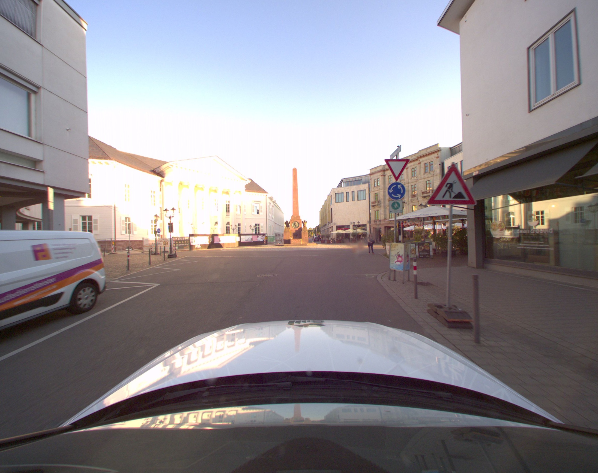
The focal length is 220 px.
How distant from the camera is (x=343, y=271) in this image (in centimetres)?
938

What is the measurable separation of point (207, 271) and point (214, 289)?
3761 millimetres

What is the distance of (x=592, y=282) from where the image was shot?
593cm

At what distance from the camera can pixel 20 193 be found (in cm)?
881

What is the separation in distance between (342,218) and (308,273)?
51.1m

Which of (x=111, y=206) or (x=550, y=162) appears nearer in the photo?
(x=550, y=162)

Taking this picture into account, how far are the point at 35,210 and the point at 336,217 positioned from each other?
51.1m

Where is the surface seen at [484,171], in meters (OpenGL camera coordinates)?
(7.16, 2.48, -8.84)

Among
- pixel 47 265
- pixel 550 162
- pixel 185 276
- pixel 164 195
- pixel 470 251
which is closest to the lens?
pixel 47 265

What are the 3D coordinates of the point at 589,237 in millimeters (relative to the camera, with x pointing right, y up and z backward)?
(36487, -251, -28554)

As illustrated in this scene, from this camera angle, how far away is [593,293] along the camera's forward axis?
528 cm

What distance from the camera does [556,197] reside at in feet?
26.2

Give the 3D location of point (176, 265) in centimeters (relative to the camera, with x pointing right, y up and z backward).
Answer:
(-757, -177, -1340)

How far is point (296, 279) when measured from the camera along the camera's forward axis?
7791mm

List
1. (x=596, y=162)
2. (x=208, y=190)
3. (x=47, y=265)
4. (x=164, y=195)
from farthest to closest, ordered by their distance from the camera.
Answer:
1. (x=208, y=190)
2. (x=164, y=195)
3. (x=596, y=162)
4. (x=47, y=265)

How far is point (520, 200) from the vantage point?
30.3ft

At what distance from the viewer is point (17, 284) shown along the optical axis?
12.0ft

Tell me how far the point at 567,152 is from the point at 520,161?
152cm

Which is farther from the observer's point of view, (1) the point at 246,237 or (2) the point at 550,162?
(1) the point at 246,237

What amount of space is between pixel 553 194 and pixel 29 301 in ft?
47.0

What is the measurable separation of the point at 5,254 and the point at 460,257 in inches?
659

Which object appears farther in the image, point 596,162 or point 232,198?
point 232,198

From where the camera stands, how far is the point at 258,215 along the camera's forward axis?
5851cm
